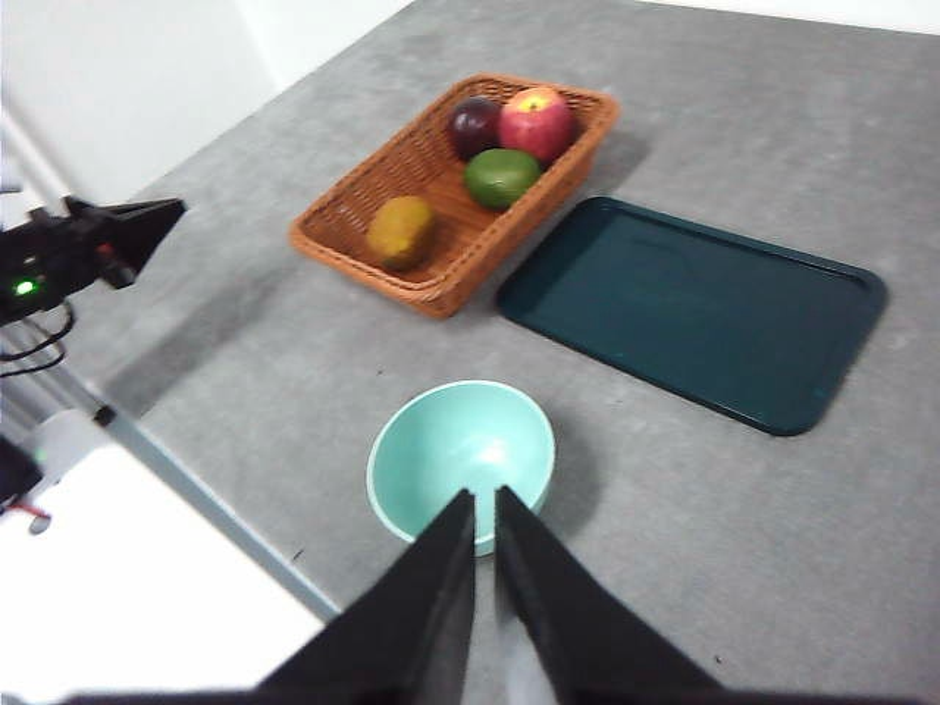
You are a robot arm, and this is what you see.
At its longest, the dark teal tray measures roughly 26.6 centimeters.
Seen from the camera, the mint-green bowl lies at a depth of 46.4 centimeters.
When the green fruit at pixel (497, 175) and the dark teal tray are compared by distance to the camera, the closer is the dark teal tray.
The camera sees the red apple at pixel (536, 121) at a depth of 60.2 centimeters.
